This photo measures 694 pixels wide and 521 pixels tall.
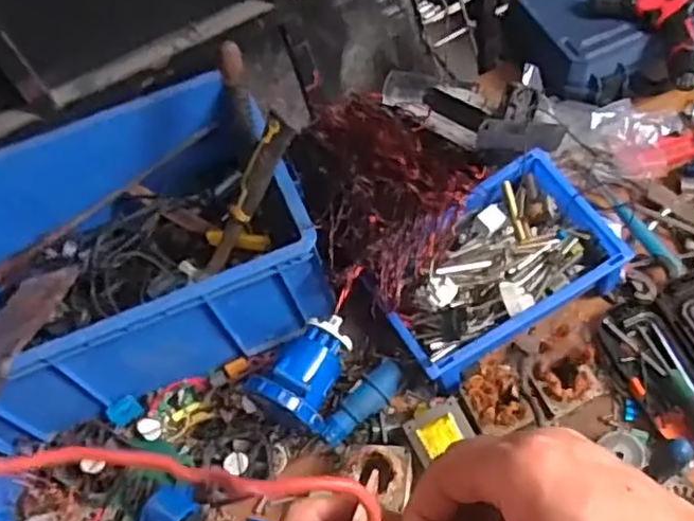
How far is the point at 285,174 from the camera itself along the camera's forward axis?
2.925 ft

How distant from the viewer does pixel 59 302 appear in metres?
0.95

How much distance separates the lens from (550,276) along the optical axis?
854mm

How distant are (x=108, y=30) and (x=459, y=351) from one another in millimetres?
691

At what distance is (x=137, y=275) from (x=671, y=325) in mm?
745

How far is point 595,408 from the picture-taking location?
824mm

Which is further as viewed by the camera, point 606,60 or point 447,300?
point 606,60

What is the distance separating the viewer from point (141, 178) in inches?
43.08

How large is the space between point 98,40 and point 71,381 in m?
0.51

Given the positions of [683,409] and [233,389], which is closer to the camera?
[683,409]

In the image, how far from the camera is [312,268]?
35.15 inches

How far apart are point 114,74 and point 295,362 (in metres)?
0.54

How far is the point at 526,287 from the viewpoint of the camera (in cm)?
85.3

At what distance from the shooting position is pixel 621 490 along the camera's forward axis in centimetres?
19.6

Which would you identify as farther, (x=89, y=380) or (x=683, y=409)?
(x=89, y=380)

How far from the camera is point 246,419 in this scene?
90.3 centimetres

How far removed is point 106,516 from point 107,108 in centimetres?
56.6

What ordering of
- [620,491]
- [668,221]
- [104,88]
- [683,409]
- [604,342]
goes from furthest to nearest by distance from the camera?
1. [104,88]
2. [668,221]
3. [604,342]
4. [683,409]
5. [620,491]

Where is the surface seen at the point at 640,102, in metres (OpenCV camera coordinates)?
(0.472, -0.254, 1.065)

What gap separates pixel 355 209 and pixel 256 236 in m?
0.18

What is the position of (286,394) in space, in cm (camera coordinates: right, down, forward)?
(-6.9, 16.0, 80.2)

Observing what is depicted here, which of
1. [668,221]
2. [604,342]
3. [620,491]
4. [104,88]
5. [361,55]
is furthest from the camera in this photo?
[361,55]

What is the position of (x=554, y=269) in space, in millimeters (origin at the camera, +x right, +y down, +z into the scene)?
(272, 11, 857)
